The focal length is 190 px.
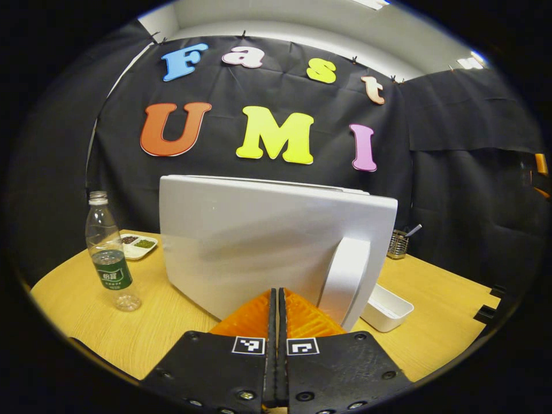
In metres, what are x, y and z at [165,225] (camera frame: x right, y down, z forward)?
(-0.165, 0.030, 0.239)

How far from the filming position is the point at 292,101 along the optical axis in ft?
2.406

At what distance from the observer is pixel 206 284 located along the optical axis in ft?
0.666

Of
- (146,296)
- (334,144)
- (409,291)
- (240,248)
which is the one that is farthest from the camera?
(334,144)

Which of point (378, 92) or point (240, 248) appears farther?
point (378, 92)

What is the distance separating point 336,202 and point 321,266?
0.190ft

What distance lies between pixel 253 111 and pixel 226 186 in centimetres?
69.2

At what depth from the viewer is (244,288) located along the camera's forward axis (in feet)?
0.556

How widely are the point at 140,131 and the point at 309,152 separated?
75.1cm

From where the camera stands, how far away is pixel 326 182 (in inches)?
30.75

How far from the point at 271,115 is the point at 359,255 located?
0.784 metres

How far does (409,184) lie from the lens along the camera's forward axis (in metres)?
0.889

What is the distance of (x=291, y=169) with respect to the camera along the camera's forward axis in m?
0.754

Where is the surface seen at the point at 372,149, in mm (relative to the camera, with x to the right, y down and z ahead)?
(499, -341, 818)

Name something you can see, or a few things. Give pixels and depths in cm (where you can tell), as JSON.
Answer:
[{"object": "clear water bottle", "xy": [110, 259]}, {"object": "curved handle", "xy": [346, 282], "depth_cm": 10.3}]

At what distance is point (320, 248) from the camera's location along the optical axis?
134 mm

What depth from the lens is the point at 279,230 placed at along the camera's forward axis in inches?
5.76

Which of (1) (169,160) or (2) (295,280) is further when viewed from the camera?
(1) (169,160)
